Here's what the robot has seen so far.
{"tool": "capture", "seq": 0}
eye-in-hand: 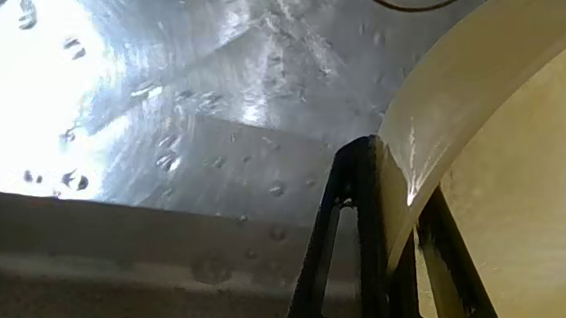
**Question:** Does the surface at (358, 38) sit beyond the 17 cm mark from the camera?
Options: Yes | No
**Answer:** Yes

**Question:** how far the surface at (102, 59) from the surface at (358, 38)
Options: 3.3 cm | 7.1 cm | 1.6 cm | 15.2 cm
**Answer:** 15.2 cm

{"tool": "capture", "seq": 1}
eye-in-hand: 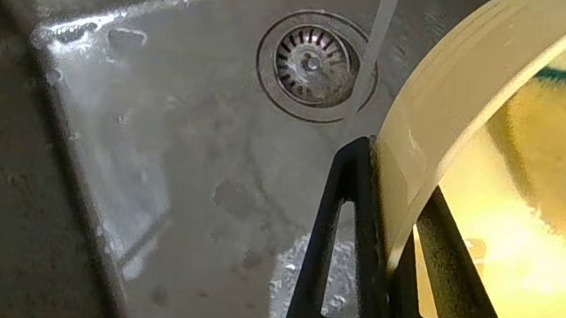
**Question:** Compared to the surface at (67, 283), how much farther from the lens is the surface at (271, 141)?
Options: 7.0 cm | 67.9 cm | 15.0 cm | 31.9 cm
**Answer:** 15.0 cm

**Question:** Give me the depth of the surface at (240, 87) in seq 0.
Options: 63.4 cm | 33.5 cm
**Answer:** 33.5 cm

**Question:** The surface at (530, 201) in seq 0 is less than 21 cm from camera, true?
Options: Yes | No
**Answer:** Yes

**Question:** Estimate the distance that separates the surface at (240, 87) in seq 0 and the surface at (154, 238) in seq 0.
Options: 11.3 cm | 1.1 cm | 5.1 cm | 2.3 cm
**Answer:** 11.3 cm

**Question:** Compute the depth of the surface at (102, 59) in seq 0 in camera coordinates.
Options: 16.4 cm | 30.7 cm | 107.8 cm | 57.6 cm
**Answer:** 30.7 cm

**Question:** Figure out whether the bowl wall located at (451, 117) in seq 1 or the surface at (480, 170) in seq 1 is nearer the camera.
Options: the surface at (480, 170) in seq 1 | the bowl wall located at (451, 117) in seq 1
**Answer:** the bowl wall located at (451, 117) in seq 1

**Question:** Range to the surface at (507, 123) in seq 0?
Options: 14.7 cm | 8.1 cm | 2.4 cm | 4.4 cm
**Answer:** 14.7 cm

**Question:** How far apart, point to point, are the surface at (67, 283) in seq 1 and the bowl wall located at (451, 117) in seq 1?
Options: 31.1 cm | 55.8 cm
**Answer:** 31.1 cm

